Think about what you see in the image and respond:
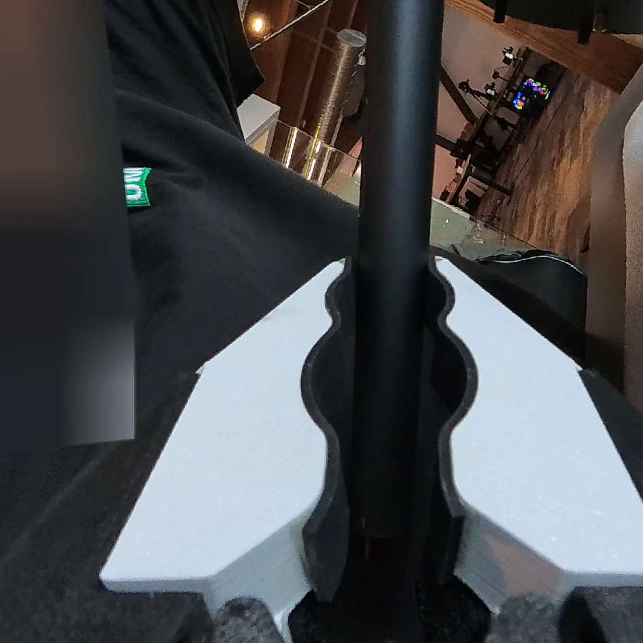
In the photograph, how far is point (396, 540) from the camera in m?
0.146

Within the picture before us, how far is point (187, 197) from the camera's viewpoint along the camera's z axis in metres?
0.291

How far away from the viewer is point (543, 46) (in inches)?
116.47

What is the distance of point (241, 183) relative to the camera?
0.306 metres

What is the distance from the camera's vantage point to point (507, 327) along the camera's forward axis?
0.102 meters

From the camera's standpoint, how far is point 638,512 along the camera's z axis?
0.066m

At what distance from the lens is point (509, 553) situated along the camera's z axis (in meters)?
0.065

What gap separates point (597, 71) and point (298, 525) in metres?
3.528

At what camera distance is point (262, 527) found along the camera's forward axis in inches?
2.80

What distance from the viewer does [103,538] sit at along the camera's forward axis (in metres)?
0.073

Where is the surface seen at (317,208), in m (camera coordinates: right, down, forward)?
(0.000, -0.063, 0.306)

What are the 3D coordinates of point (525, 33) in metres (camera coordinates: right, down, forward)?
(1.187, -1.666, 3.019)

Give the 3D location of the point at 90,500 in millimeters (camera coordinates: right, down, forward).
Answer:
(-29, 23, 78)
